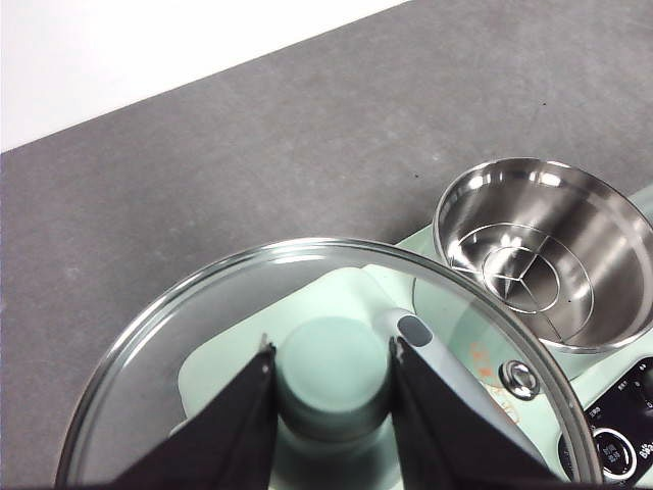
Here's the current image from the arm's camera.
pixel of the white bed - Not found.
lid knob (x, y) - (334, 371)
